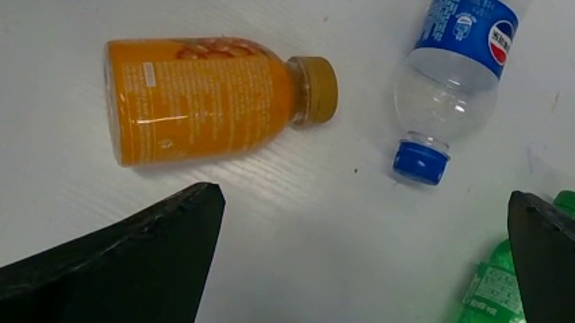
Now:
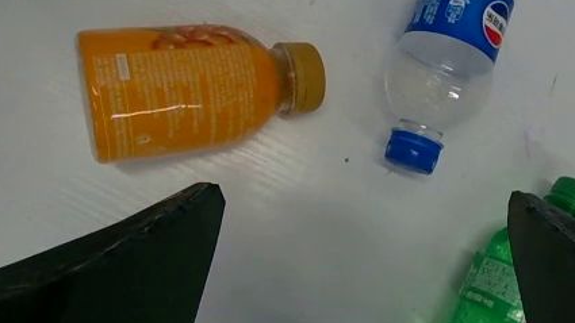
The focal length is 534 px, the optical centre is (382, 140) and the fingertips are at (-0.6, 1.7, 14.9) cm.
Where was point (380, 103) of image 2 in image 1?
[389, 116]
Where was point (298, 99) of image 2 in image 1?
[311, 110]
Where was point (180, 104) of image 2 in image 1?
[202, 112]
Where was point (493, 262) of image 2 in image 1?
[496, 272]
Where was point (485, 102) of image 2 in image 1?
[490, 117]
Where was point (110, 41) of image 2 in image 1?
[138, 50]
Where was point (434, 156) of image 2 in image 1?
[441, 167]
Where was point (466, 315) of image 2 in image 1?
out of view
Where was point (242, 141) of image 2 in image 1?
[257, 149]
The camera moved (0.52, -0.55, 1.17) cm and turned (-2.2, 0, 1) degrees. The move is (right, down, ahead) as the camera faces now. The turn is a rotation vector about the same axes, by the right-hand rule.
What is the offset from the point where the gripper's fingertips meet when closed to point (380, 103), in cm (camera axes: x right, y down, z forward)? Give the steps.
In image 1: (389, 116)
Lens distortion: small
Without the rotation = (389, 116) rotated by (2.2, 0, -1) degrees = (388, 95)
Shift in x = 388 - 380 = 8 px, too small to triangulate
Depth by eye: about 33.3 cm
Right of the camera = (x - centre x) * depth / focal length = (380 - 382) * 33.3 / 534 = -0.1 cm
Down from the camera = (y - centre y) * depth / focal length = (103 - 140) * 33.3 / 534 = -2.3 cm
From the fingertips = (right, down, depth) - fingertips = (-0.1, -2.3, 33.3) - (-0.6, 1.7, 14.9) = (0.5, -4.0, 18.4) cm
Would closing now pinch that exact spot? no
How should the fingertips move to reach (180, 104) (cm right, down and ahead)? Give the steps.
In image 1: (202, 112)
Lens distortion: small
Without the rotation = (202, 112) rotated by (2.2, 0, -1) degrees = (201, 95)
Shift in x = 201 - 180 = 21 px
Pixels from centre = 201 - 382 = -181 px
Depth = (focal length * move right - pixels from centre * move ahead) / shift = (534 * 0.52 - (-181) * 1.17) / 21 = (277.68 - (-211.77)) / 21 = 489.45 / 21 = 23.3 cm
Right of the camera = (x - centre x) * depth / focal length = (180 - 382) * 23.3 / 534 = -8.8 cm
Down from the camera = (y - centre y) * depth / focal length = (104 - 140) * 23.3 / 534 = -1.6 cm
From the fingertips = (right, down, depth) - fingertips = (-8.8, -1.6, 23.3) - (-0.6, 1.7, 14.9) = (-8.2, -3.3, 8.4) cm
Would closing now pinch that exact spot? no
